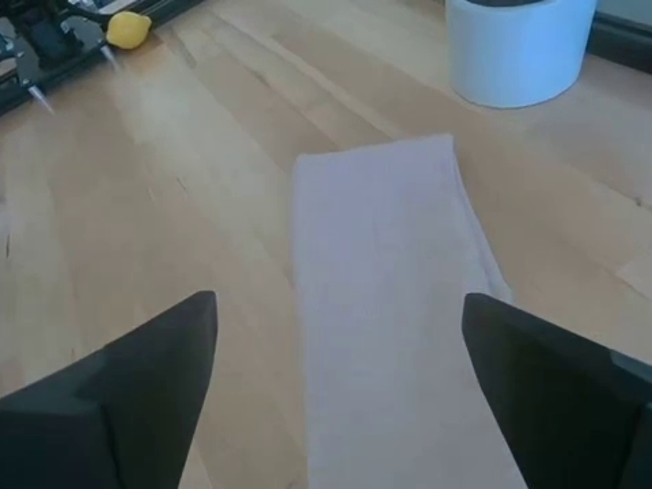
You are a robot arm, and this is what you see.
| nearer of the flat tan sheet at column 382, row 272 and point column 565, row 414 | point column 565, row 414 |
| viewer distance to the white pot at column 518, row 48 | 29.0 cm |
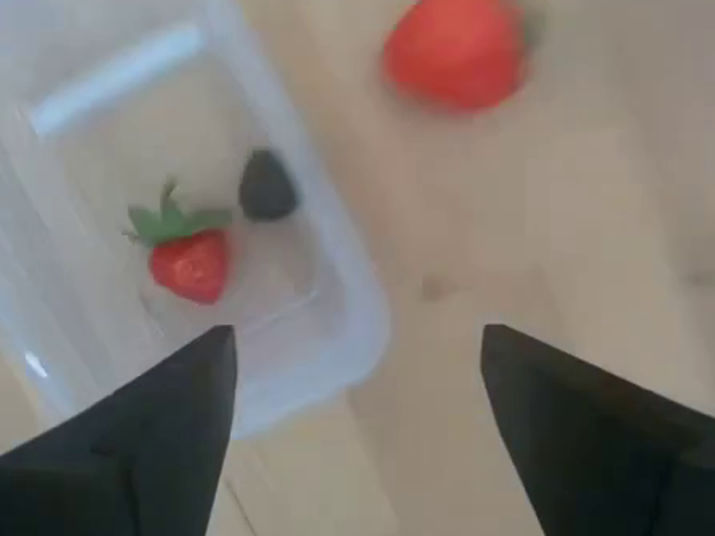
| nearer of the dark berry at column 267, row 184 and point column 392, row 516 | the dark berry at column 267, row 184 |
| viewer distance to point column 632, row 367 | 21.8 cm |
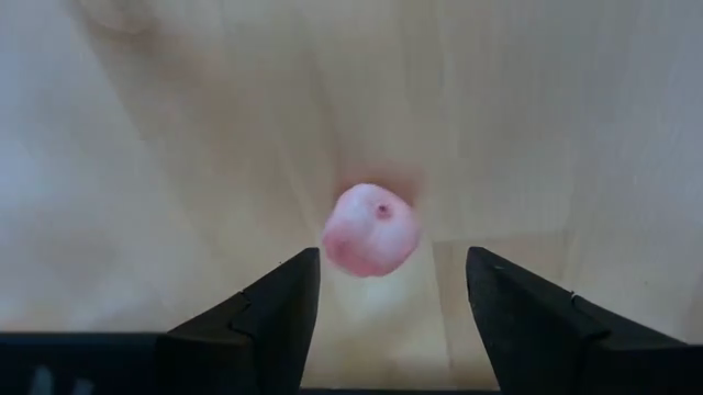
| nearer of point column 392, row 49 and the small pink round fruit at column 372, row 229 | point column 392, row 49 |
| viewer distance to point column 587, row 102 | 11.3 cm |
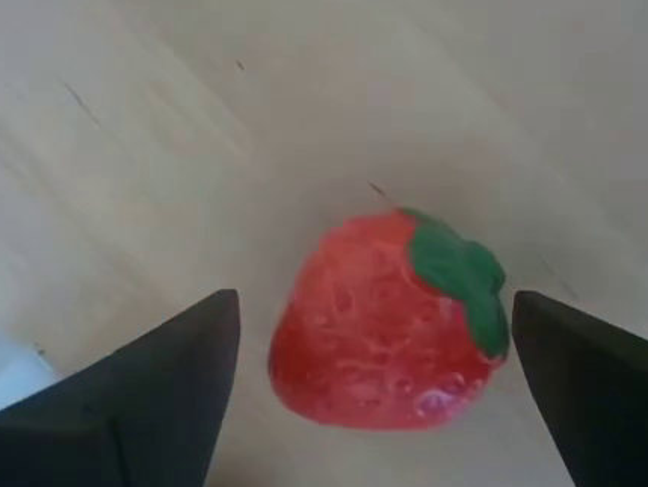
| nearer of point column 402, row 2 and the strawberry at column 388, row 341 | the strawberry at column 388, row 341 |
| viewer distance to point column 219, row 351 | 9.1 cm |
